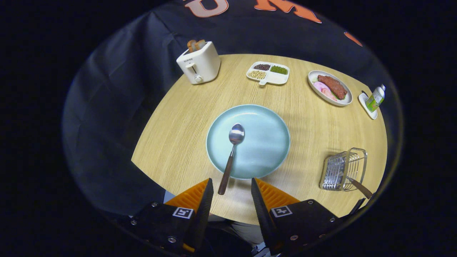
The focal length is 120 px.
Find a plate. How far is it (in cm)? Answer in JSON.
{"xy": [262, 150], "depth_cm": 27.7}
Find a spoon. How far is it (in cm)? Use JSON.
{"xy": [237, 131], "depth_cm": 31.0}
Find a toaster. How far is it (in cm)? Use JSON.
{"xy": [199, 63], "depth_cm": 35.6}
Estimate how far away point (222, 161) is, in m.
0.282
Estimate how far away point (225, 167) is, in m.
0.252
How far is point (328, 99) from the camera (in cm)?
27.1
